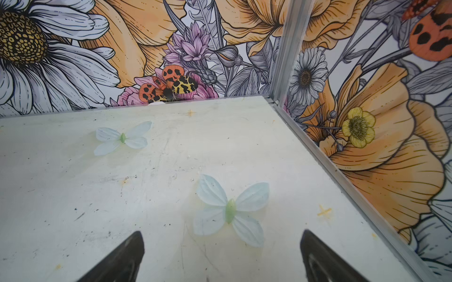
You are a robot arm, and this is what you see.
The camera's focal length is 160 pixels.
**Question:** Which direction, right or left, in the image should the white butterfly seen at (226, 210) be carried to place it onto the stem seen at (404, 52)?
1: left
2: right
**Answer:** 2

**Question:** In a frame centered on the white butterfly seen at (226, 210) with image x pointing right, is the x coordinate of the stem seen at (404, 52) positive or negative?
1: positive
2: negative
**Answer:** 1

